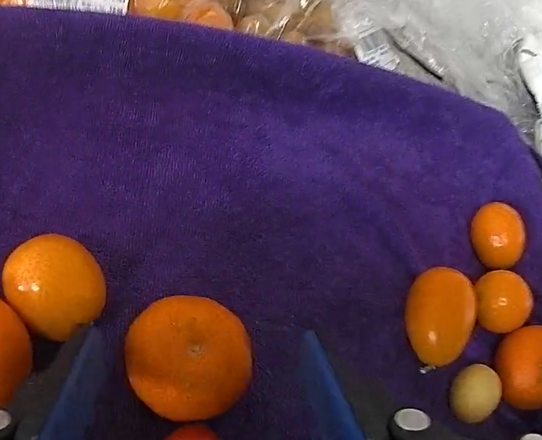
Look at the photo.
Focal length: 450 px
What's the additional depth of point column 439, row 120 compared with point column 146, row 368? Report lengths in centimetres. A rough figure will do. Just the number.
13
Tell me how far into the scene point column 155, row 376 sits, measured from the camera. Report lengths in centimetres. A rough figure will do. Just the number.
12
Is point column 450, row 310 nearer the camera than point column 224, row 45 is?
Yes
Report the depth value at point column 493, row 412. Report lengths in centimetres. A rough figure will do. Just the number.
18
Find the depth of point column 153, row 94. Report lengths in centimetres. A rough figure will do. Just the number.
20
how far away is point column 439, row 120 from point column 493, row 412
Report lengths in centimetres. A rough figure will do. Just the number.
17
